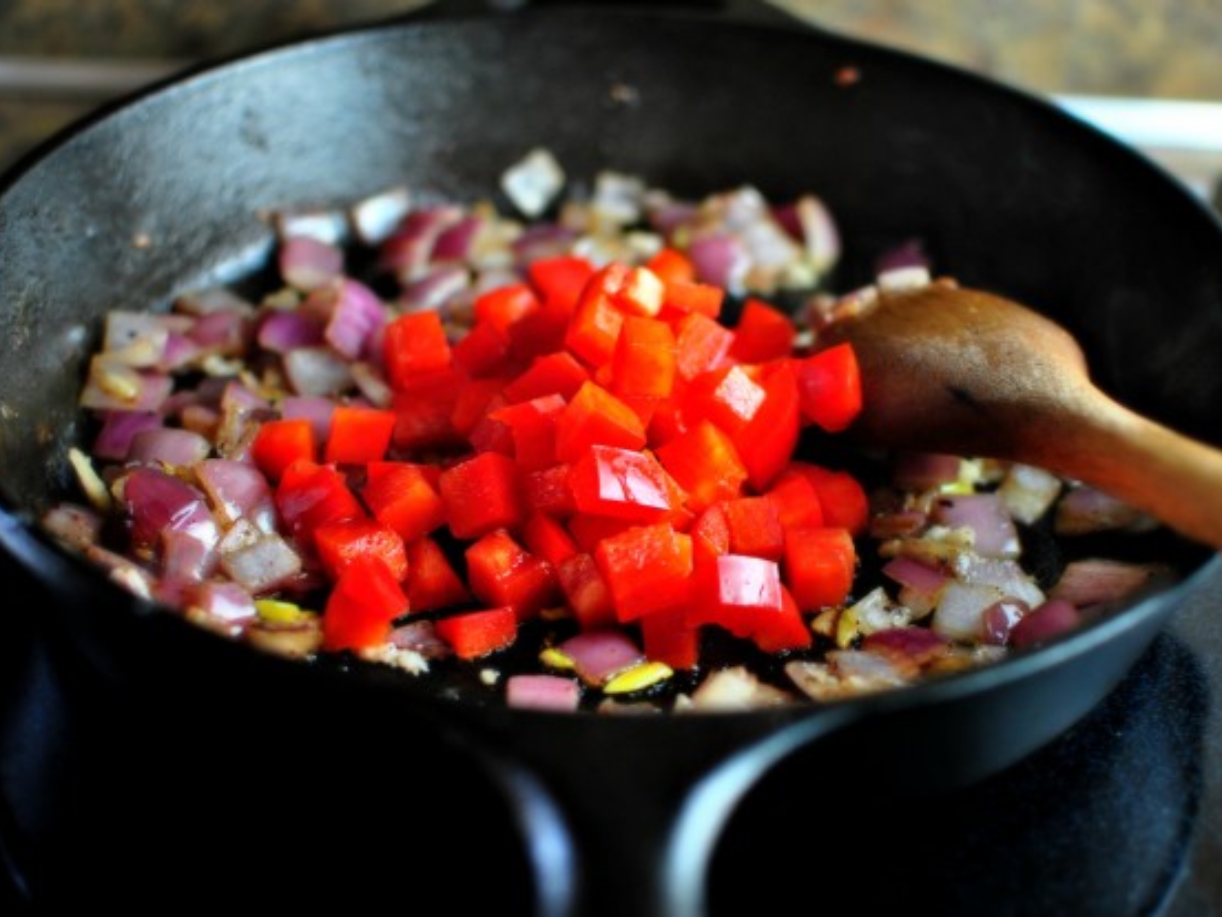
### What's the real length of the red bell pepper cube at (771, 428), longest dimension? A rough figure will do. Don't use digits.
three centimetres

### how long is the onion and pepper mixture actually, not in the image
A rough figure will do. Don't use digits.
twenty-four centimetres

